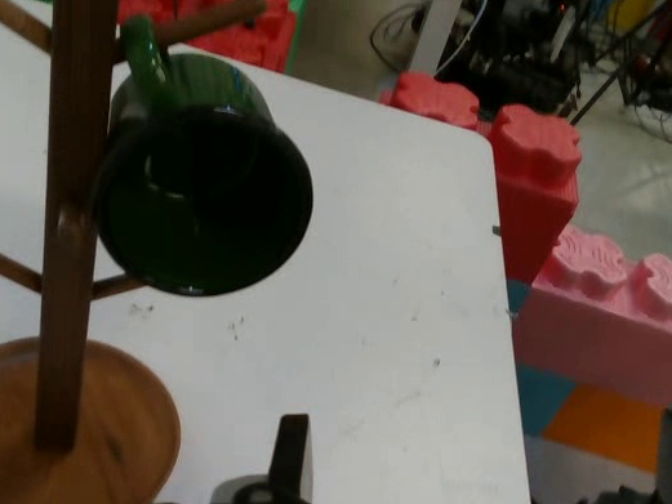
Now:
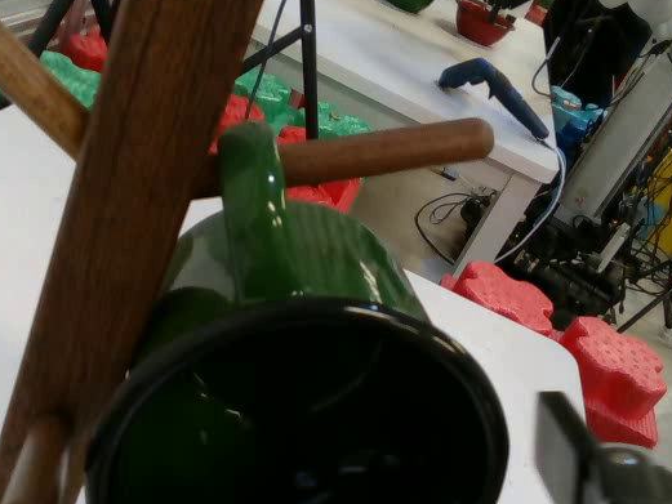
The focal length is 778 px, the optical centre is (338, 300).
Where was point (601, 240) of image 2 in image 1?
[551, 28]
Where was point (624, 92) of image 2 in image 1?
out of view
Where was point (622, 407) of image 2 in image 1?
[545, 180]
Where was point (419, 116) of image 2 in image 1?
out of view
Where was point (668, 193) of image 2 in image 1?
out of view
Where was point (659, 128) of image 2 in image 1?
out of view
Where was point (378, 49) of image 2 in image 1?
out of view
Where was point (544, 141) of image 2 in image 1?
out of view
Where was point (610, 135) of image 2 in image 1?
out of view
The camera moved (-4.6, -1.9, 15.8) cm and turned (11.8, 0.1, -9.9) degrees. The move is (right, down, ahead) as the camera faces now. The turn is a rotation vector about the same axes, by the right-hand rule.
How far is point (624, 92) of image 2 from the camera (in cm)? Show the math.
Same point in image 1: out of view, so can't triangulate
Depth by eye ≈ 195.0 cm
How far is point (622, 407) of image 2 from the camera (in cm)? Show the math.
Same point in image 1: (545, 180)
Lens distortion: small
With the camera's turn undone = (545, 180) rotated by (-11.8, -0.1, 9.9) degrees = (546, 377)
Disparity in x = 546 - 622 = -76 px
Pixels from centre = 546 - 338 = 208 px
Depth = (focal length * move right - pixels from centre * move ahead) / disparity = (778 * (-4.6) - 208 * 15.8) / (-76) = (-3578.8 - 3286.4) / (-76) = -6865.2 / (-76) = 90.3 cm
